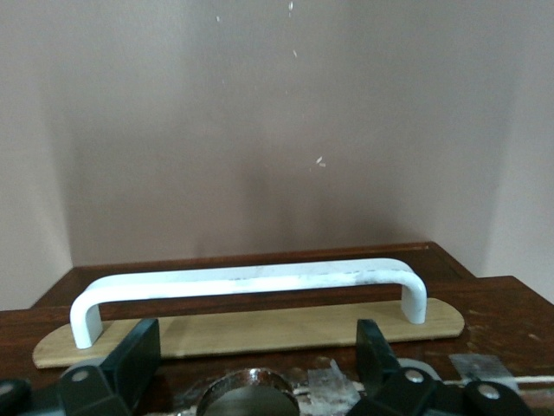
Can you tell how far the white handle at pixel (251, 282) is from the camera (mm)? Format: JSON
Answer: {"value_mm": 155}
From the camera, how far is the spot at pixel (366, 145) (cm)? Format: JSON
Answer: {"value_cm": 28.9}
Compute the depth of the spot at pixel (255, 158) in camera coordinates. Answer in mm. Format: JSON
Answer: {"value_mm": 288}
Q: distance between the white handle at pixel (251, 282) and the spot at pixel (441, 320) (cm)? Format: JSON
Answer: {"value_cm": 10.0}
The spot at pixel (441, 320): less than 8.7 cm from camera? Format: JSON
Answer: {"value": false}
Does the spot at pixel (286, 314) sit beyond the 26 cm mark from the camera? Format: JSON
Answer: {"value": false}
